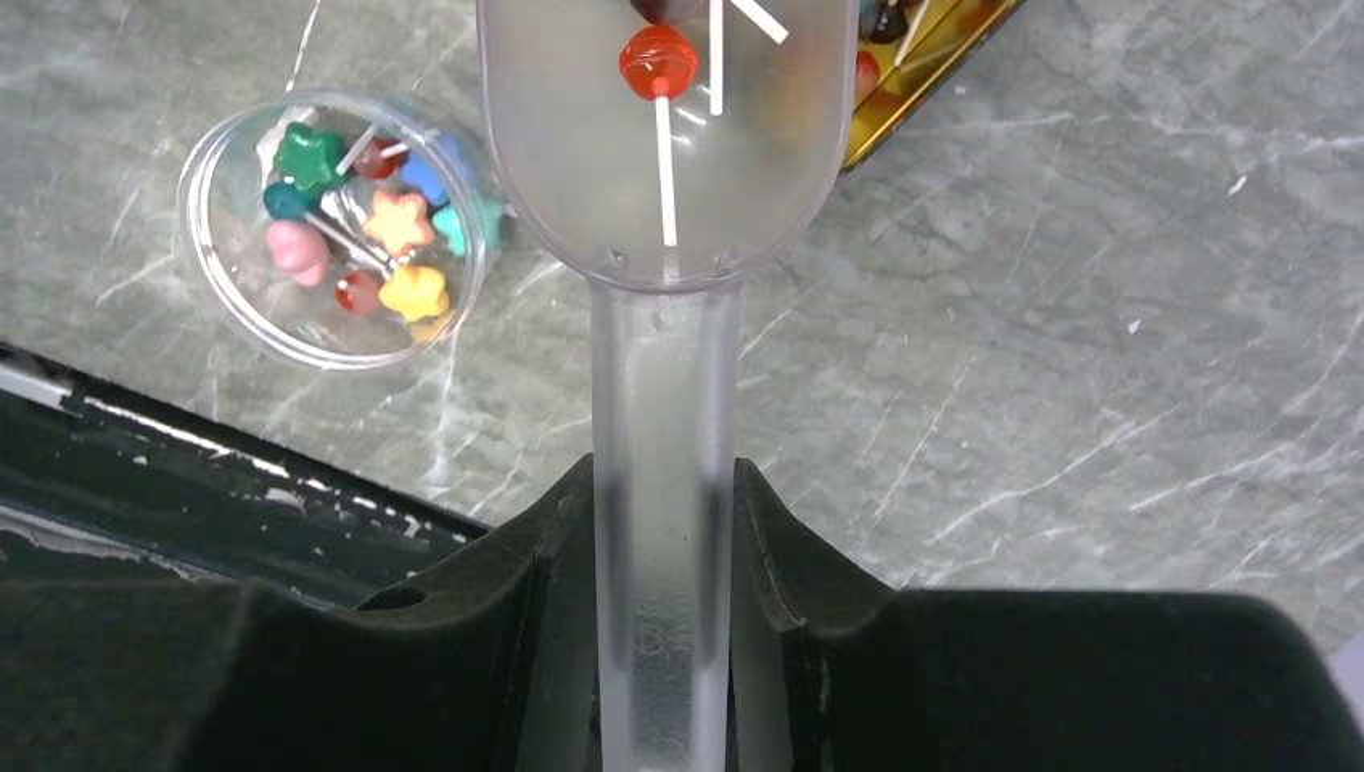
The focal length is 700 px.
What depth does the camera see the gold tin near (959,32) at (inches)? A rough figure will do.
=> Approx. 9 in
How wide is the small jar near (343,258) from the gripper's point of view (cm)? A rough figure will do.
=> Approx. 11 cm
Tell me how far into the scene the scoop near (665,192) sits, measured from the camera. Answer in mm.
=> Approx. 111 mm
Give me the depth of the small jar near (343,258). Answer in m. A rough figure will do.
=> Approx. 0.26 m
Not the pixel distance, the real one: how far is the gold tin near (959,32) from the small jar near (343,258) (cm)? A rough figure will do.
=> Approx. 23 cm
